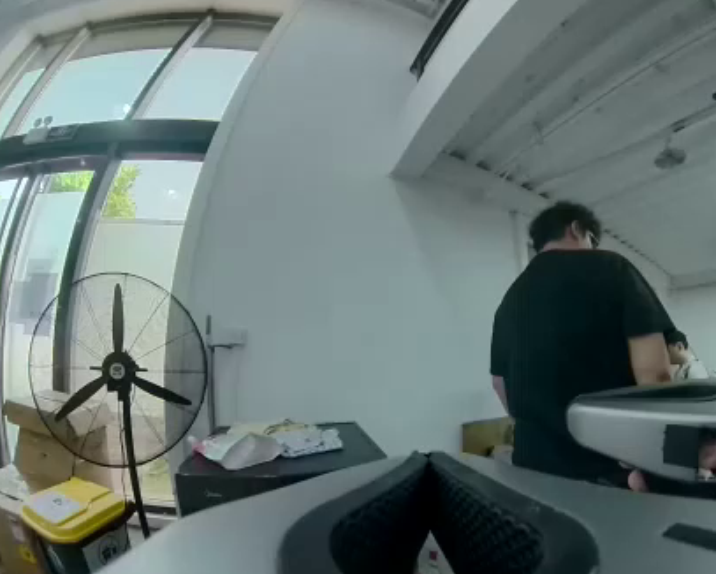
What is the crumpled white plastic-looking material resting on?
It is resting on top of a dark box-like object against the white wall.
Out of the spot at pixel (403, 199) and the spot at pixel (433, 127), which is closer in?
spot at pixel (433, 127)
Which one is more in the foreground, the machine at (268, 465) or the spot at pixel (400, 333)?
machine at (268, 465)
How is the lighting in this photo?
Daylight comes in through the tall windows on the left, leaving them very bright while the rest of the room is more softly lit.
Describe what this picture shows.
A wide-angle view of a bright indoor space with white walls, where a person in a black T-shirt stands facing away on the right, a large black fan stands by tall windows on the left, and gripper parts fill the bottom edge.
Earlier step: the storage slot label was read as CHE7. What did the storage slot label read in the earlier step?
The storage slot label read CHE7.
